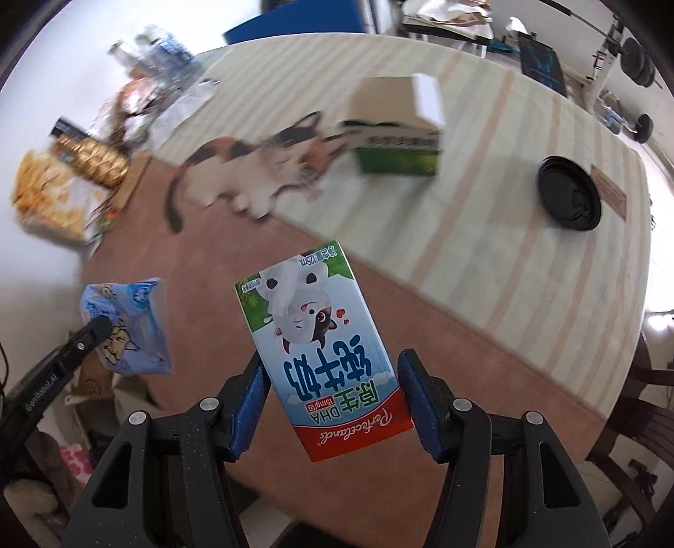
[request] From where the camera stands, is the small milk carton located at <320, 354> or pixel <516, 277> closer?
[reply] the small milk carton located at <320, 354>
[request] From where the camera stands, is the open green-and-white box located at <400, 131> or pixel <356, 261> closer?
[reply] the open green-and-white box located at <400, 131>
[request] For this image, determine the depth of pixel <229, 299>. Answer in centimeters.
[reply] about 27.1 cm
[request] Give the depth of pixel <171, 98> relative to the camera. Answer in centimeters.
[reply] about 43.3 cm
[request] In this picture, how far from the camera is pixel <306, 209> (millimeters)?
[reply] about 264 mm
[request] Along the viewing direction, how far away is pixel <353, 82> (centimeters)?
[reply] about 28.3 cm
